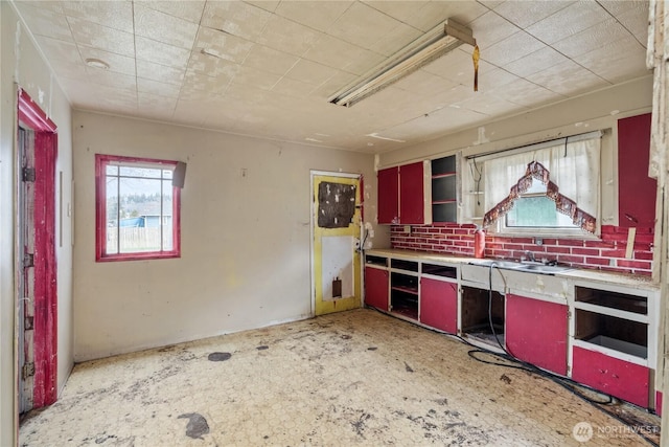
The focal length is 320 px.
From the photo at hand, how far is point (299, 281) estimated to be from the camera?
4.68 meters

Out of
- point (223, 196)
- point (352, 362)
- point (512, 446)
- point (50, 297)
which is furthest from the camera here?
point (223, 196)

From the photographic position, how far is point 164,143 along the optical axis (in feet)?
12.1

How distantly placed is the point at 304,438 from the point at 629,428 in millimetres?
2226

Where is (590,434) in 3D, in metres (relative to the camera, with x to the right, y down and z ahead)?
(1.71, 1.41, 2.13)

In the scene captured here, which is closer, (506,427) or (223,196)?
(506,427)

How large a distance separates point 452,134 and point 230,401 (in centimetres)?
390

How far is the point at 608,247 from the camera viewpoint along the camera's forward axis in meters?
2.98

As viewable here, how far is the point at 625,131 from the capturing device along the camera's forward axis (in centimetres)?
273

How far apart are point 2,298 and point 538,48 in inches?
139

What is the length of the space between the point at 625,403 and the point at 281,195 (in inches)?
160

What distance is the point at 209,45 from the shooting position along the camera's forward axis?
211cm

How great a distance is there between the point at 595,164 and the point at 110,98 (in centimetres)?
459

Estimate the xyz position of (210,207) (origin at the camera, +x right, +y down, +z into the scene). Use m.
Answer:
(-1.54, -0.20, 3.97)

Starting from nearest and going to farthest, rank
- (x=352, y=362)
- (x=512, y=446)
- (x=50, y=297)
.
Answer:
(x=512, y=446) < (x=50, y=297) < (x=352, y=362)

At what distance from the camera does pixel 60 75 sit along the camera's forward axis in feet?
8.31

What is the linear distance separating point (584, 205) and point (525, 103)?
1.14m

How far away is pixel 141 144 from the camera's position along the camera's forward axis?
3580mm

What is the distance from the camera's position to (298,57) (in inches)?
88.7

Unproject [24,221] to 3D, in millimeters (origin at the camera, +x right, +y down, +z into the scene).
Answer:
(-2363, -16, 2428)

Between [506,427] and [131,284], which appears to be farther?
[131,284]

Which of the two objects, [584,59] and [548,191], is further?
[548,191]

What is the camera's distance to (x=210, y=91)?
284cm
